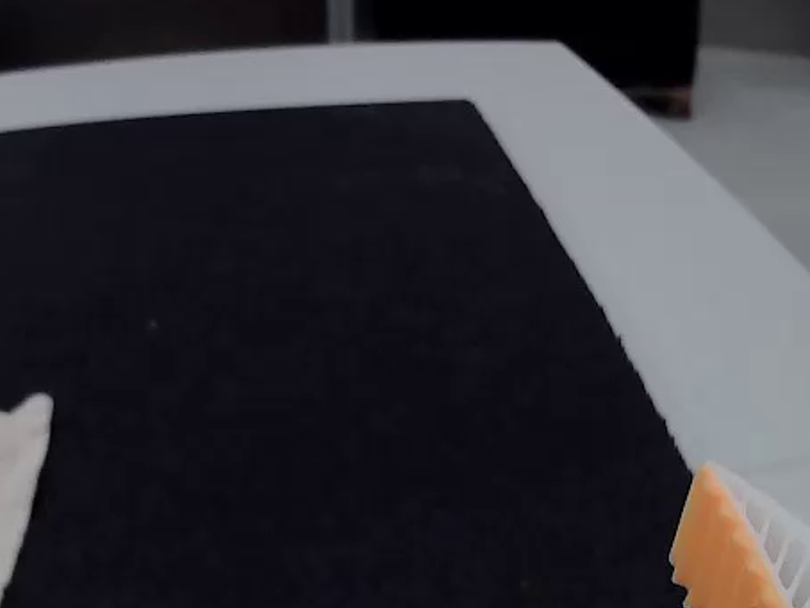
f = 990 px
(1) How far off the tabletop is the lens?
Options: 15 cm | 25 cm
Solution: 25 cm
